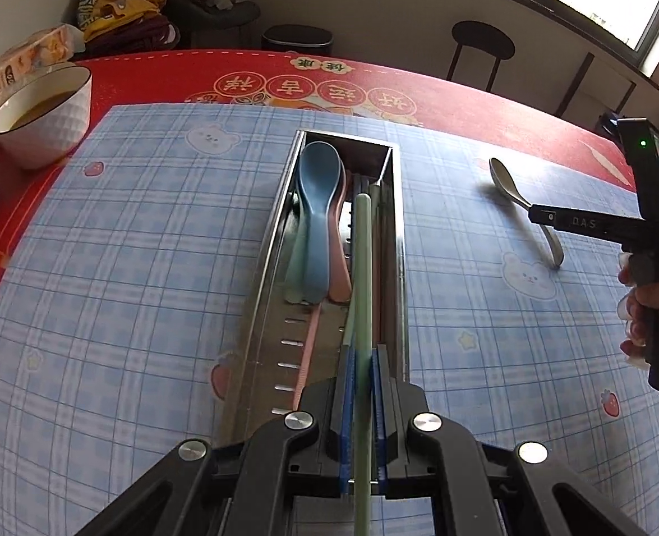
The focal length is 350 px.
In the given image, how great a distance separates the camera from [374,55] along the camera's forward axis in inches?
43.44

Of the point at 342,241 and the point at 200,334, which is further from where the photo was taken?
the point at 342,241

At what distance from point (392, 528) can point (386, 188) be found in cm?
26.1

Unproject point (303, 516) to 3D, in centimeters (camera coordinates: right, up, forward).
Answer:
(-1.9, -14.3, 16.1)

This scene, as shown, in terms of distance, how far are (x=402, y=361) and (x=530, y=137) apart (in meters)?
0.485

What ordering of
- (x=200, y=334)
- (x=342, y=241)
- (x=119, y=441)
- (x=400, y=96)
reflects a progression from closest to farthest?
(x=119, y=441), (x=200, y=334), (x=342, y=241), (x=400, y=96)

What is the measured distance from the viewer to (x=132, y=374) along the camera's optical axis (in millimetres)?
195

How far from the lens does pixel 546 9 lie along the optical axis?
842 mm

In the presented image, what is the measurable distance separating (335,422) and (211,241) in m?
0.217

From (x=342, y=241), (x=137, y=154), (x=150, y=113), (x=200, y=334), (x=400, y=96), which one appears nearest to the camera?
(x=200, y=334)

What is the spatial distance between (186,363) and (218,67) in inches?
17.74

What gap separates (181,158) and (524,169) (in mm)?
426

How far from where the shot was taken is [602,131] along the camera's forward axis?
998 mm

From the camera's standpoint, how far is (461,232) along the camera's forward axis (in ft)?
1.012

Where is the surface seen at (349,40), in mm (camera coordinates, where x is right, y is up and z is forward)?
(53, 824, 1055)

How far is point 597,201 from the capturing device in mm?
400

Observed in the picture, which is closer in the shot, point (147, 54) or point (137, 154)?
point (137, 154)

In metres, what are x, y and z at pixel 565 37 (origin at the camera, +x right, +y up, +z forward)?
(0.935, 0.948, 0.922)

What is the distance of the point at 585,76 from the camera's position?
1038 mm

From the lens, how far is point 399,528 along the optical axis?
0.161 m

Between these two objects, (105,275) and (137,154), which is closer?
(105,275)

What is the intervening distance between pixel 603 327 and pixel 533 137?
1.160 feet

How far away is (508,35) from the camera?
0.973 m
